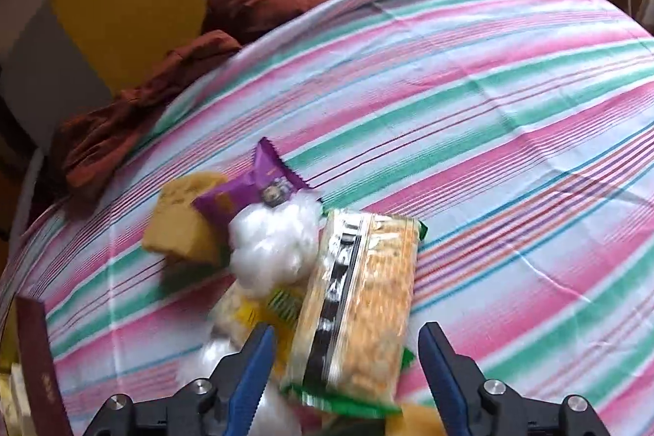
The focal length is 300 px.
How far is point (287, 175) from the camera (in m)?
0.179
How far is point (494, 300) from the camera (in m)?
0.149
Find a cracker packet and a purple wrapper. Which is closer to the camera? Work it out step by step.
Cracker packet: pixel (358, 307), depth ≈ 13.1 cm
Purple wrapper: pixel (255, 187), depth ≈ 16.8 cm
Depths: 13.1 < 16.8
Closer: cracker packet
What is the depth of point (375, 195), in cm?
18.7
